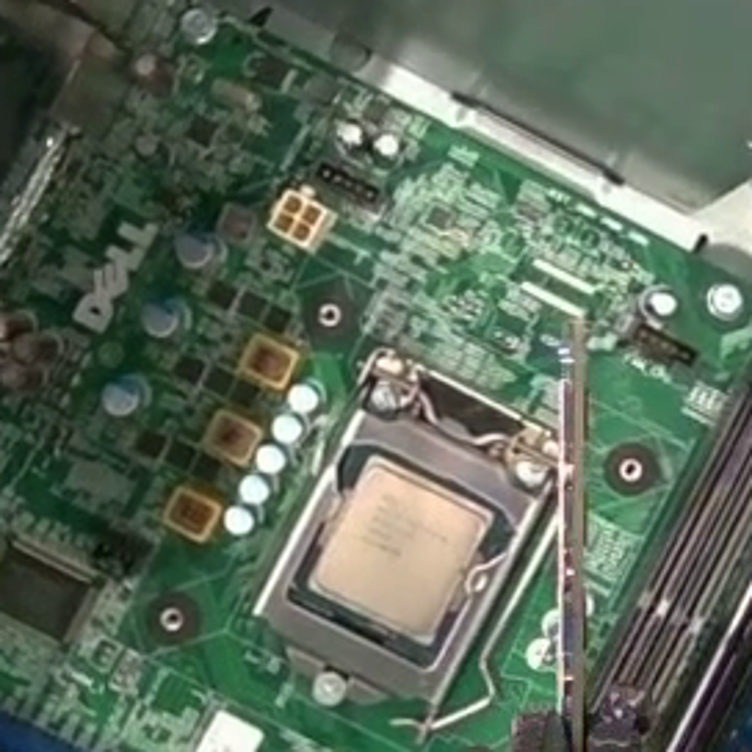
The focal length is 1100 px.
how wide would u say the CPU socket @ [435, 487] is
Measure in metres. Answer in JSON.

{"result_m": 0.045}

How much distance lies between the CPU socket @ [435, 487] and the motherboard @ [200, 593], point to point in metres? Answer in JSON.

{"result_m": 0.057}

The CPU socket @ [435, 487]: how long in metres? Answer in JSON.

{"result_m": 0.067}

